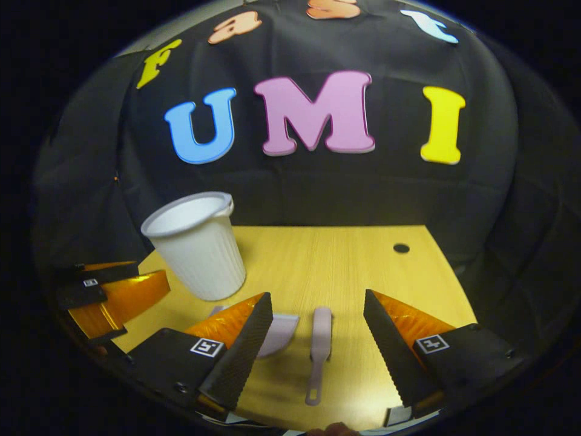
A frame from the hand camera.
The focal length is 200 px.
[INFO] viewer distance to the spot at column 442, row 325 (centimetres): 6.0
[INFO] the spot at column 413, row 353 depth (from camera) (centimetres): 4.8
[INFO] depth at the spot at column 395, row 337 (centimetres): 6.5
[INFO] range to the spot at column 385, row 317 (centimetres): 8.7
[INFO] camera range to the spot at column 391, row 305 (centimetres): 9.7
[INFO] line length the spot at column 442, row 325 to the spot at column 413, row 353 (centimetres): 3.0
